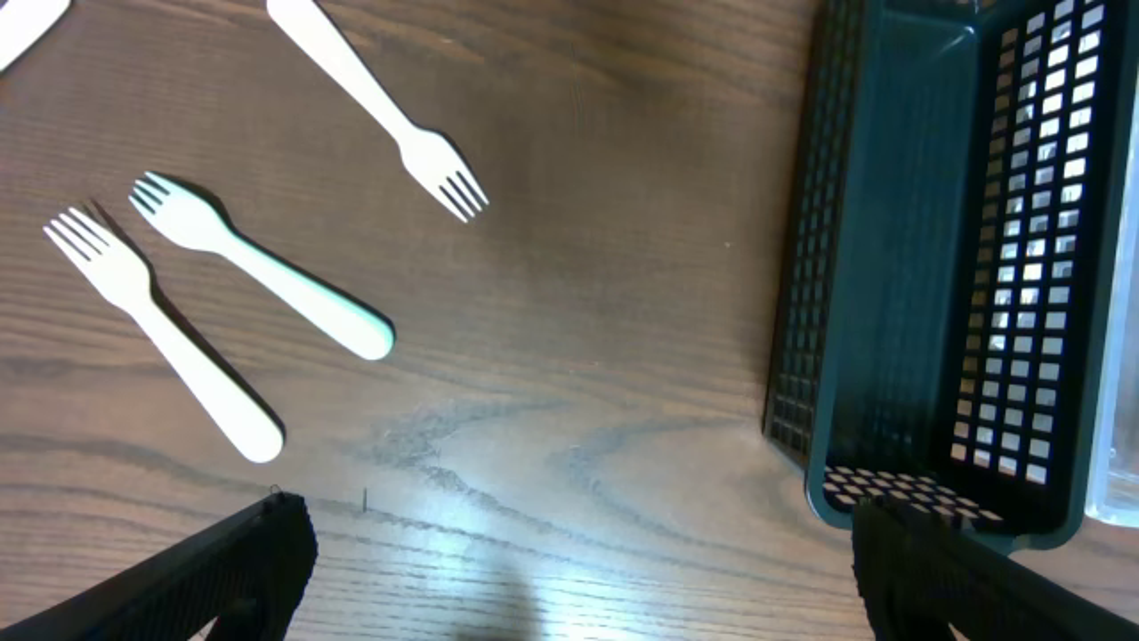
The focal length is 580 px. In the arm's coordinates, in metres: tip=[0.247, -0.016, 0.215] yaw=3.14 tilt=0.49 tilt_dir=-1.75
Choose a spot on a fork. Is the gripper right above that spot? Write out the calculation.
Fork: pixel (100, 255)
Where the gripper would land: (534, 392)
Error right in the picture ≈ -0.229 m
Error up in the picture ≈ 0.072 m
Picture right, in the arm's axes = (cos(yaw), sin(yaw)) = (cos(3.14), sin(3.14)) = (-1.000, 0.002)
Picture up, in the arm's axes = (-sin(yaw), cos(yaw)) = (-0.002, -1.000)
Move = error right * picture right + error up * picture up = -0.229 * (-1.000, 0.002) + 0.072 * (-0.002, -1.000) = (0.229, -0.072) m
Target = tip + move = (0.247, -0.016) + (0.229, -0.072) = (0.476, -0.088) m
Length of the move = sqrt(0.229^2 + (-0.072)^2) = 0.240 m
Lined up (within 0.02 m)? 0.240 >= 0.02, so no
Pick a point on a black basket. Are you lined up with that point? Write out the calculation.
Black basket: pixel (967, 134)
Where the gripper would land: (534, 392)
Error right in the picture ≈ 0.254 m
Error up in the picture ≈ 0.151 m
Picture right, in the arm's axes = (cos(yaw), sin(yaw)) = (cos(3.14), sin(3.14)) = (-1.000, 0.002)
Picture up, in the arm's axes = (-sin(yaw), cos(yaw)) = (-0.002, -1.000)
Move = error right * picture right + error up * picture up = 0.254 * (-1.000, 0.002) + 0.151 * (-0.002, -1.000) = (-0.254, -0.150) m
Target = tip + move = (0.247, -0.016) + (-0.254, -0.150) = (-0.007, -0.166) m
Length of the move = sqrt((-0.254)^2 + (-0.150)^2) = 0.295 m
Lined up (within 0.02 m)? 0.295 >= 0.02, so no
